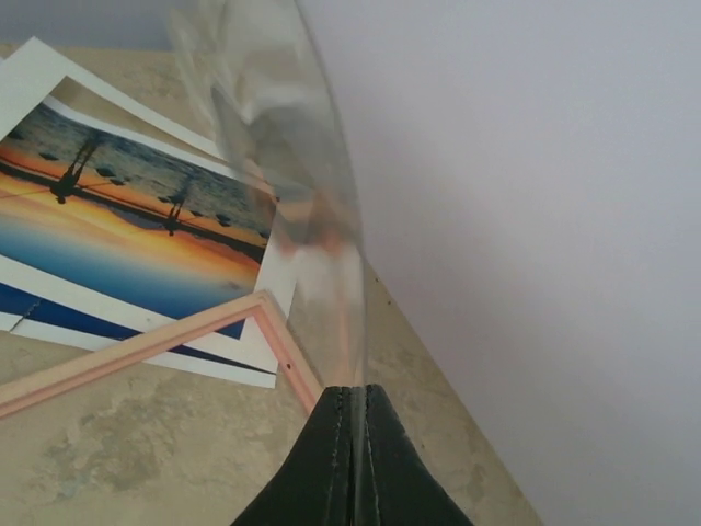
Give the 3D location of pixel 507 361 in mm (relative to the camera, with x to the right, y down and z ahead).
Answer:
(194, 124, 529)

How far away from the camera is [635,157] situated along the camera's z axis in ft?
1.237

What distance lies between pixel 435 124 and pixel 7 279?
47.3cm

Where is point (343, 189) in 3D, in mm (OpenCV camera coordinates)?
(-11, -110, 661)

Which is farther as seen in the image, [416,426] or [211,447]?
[416,426]

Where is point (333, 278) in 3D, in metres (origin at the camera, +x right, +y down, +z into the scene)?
(-0.024, 0.025, 0.603)

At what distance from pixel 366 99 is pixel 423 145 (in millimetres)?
108

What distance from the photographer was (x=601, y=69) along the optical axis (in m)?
0.376

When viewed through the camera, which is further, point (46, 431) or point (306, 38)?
point (306, 38)

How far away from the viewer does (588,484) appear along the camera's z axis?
19.63 inches

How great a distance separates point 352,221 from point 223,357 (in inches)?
11.48

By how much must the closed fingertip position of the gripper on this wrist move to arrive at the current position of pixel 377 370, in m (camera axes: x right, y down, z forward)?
(0.034, 0.109, 0.458)

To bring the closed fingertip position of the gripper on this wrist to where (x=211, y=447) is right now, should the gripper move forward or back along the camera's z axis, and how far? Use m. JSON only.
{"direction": "forward", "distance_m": 0.316}

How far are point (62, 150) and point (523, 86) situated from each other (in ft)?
1.696

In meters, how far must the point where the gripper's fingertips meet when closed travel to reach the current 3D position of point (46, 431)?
0.382

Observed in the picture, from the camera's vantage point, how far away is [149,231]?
49.8cm

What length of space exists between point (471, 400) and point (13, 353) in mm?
521

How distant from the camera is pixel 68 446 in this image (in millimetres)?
359

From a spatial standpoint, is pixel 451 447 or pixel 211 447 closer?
pixel 211 447

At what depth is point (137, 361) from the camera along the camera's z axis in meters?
0.417

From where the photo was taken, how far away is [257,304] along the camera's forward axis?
0.496m

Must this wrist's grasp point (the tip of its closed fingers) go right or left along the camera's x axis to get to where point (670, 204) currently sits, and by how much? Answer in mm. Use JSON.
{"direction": "right", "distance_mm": 278}

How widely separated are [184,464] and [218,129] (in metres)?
0.462

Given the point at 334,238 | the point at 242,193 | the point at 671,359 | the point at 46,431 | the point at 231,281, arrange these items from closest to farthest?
the point at 46,431 < the point at 671,359 < the point at 231,281 < the point at 242,193 < the point at 334,238

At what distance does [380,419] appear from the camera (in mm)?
77

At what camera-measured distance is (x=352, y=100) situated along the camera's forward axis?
586 mm

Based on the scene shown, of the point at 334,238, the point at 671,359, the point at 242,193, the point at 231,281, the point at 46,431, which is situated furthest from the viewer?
the point at 334,238
